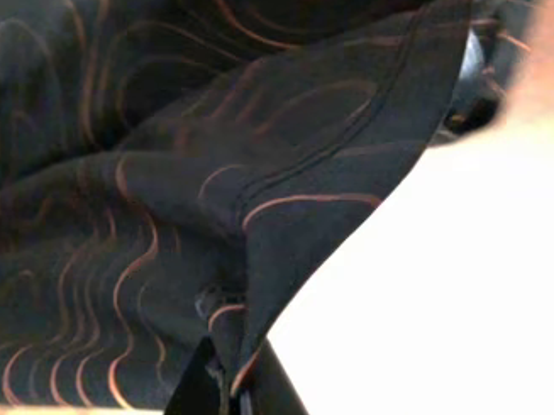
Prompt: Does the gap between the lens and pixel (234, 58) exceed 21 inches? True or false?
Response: false

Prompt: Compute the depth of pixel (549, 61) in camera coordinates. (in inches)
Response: 8.1 inches

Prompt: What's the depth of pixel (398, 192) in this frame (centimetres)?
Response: 24.5 centimetres

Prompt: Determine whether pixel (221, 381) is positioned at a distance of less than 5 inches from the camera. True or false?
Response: true

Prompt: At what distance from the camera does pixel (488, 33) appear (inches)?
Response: 8.2 inches

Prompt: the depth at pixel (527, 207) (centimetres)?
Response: 23.4 centimetres

